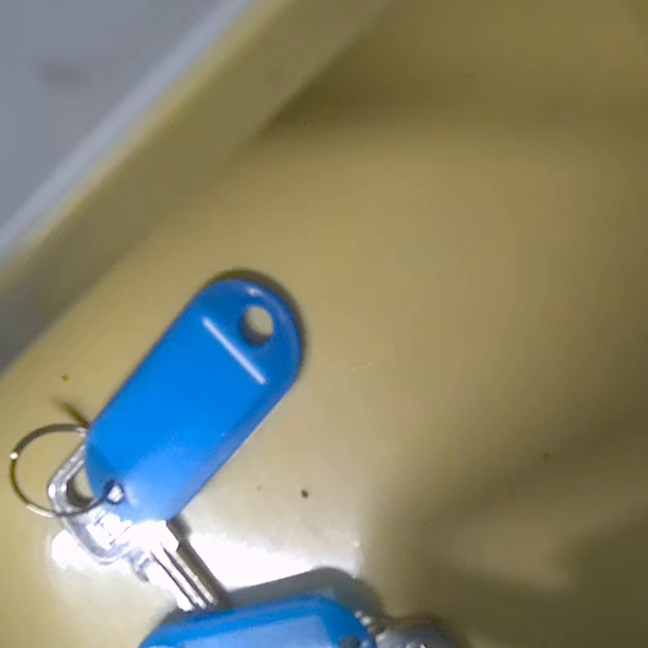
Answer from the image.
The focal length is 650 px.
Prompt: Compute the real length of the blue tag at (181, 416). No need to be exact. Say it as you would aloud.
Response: Five centimetres.

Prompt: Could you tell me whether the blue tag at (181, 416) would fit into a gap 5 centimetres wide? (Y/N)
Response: Y.

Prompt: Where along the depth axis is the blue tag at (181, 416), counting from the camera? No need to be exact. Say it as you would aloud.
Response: Twelve centimetres.

